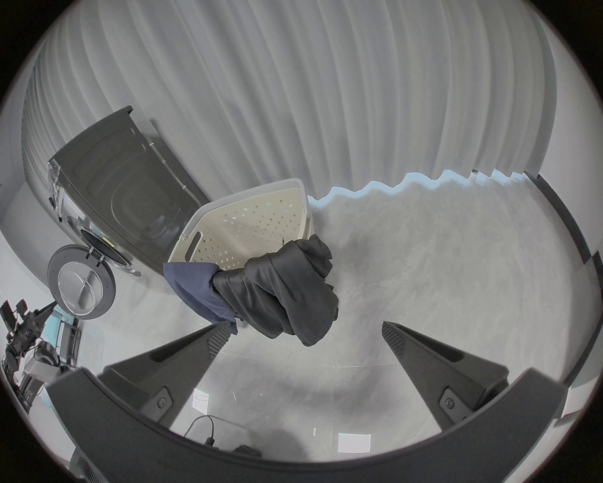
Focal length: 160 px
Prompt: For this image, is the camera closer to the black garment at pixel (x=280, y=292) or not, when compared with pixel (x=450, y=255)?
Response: yes

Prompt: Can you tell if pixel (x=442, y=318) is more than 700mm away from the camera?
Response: no

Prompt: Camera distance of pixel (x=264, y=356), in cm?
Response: 48cm

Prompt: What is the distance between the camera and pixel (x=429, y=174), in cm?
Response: 69cm

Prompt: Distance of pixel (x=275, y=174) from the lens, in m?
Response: 0.76m

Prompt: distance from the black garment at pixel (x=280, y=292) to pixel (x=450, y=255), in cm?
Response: 65cm

